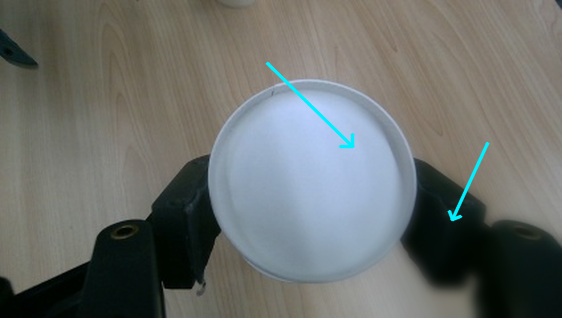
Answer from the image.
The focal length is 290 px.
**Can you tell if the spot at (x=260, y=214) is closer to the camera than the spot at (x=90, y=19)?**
yes

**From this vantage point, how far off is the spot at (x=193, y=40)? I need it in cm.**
30.3

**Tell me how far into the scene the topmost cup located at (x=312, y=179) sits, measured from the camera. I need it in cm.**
7.6

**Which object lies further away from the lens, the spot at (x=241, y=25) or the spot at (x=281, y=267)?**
spot at (x=241, y=25)

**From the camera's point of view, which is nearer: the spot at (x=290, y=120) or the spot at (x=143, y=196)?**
spot at (x=290, y=120)

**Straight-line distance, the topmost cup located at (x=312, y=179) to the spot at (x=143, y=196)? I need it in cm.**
22.8

